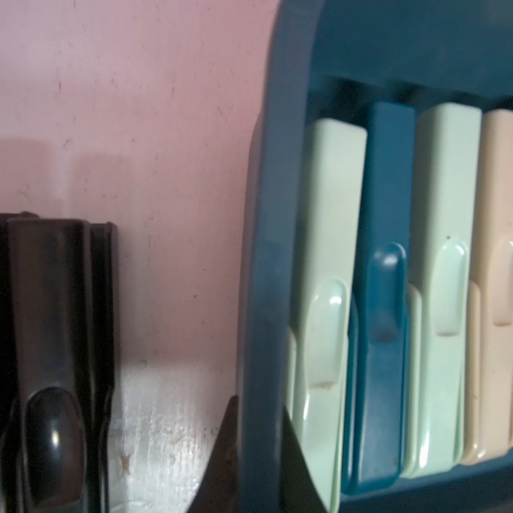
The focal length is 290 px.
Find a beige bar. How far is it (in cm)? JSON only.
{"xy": [502, 157], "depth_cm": 12.1}
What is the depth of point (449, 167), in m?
0.114
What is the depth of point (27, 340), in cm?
8.2
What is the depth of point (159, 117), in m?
0.122
